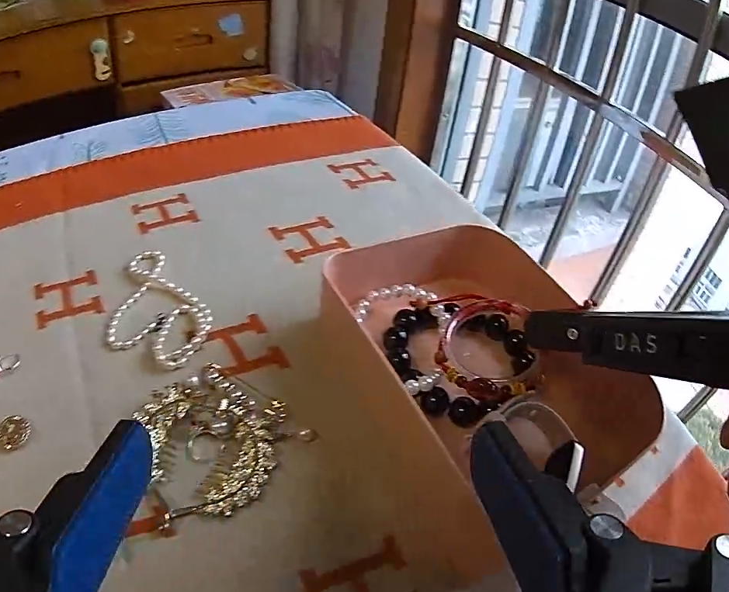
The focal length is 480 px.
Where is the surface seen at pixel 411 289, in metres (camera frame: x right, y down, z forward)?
(0.028, -0.004, 0.282)

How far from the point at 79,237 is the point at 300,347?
0.641ft

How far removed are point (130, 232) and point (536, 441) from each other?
30.4cm

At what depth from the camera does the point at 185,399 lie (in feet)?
0.745

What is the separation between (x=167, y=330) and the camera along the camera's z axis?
0.260 metres

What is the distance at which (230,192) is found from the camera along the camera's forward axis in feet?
1.218

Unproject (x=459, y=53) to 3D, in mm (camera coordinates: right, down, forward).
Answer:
(197, -469, 833)

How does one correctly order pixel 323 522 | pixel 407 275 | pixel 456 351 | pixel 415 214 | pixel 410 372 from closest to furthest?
pixel 323 522, pixel 410 372, pixel 456 351, pixel 407 275, pixel 415 214

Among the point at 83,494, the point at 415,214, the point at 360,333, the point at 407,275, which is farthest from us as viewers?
the point at 415,214

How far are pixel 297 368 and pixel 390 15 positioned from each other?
2.608ft

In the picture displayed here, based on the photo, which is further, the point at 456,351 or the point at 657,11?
the point at 657,11

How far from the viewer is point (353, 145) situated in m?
0.457

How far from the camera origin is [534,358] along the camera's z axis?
0.268 m

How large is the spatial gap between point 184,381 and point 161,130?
1.072 feet

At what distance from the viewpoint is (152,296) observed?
0.915ft

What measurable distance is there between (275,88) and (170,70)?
25.8 cm

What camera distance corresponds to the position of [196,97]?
2.480 feet

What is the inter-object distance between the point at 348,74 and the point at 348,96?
0.174 ft

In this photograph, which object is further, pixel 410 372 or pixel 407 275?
pixel 407 275

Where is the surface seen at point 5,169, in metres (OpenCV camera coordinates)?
(-0.358, -0.132, 0.371)

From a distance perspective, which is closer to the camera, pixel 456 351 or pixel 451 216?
pixel 456 351

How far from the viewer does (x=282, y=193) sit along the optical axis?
37.8 centimetres

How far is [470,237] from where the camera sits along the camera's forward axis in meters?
0.303
